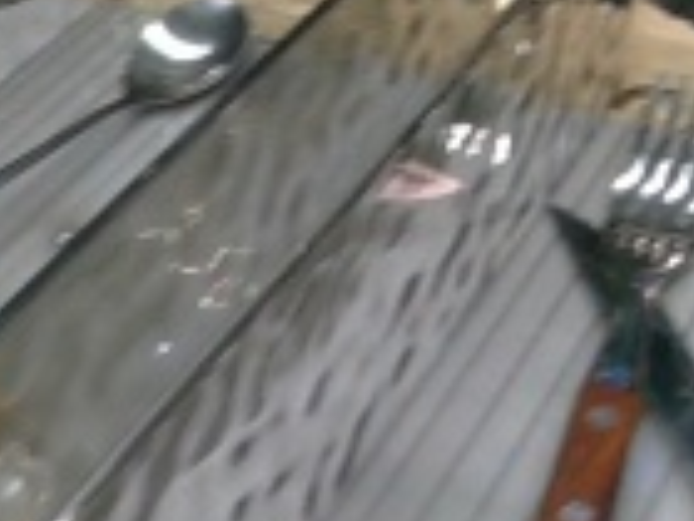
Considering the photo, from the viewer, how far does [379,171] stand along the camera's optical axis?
0.20m

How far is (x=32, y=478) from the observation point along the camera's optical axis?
0.20 meters

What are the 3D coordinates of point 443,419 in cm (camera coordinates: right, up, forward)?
(2.2, -3.7, 25.2)

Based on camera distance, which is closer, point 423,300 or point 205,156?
point 205,156

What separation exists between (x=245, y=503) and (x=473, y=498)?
61 millimetres

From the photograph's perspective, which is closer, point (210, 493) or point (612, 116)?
point (210, 493)

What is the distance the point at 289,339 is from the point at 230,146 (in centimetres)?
5.1

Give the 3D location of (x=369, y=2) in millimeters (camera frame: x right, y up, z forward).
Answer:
(4, 59, 263)

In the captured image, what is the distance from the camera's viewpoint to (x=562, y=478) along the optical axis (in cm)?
23.0

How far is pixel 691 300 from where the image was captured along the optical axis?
276 mm

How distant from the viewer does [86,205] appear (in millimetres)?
316

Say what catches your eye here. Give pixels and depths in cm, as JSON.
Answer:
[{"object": "wooden-handled steel fork", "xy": [587, 518], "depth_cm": 22.1}]

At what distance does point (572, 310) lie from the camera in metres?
0.28

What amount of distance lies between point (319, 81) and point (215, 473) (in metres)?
0.11

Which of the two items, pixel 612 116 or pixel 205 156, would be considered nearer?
pixel 205 156

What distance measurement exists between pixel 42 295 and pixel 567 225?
0.16 m

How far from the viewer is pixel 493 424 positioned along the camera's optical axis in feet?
0.82

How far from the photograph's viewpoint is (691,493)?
0.23m
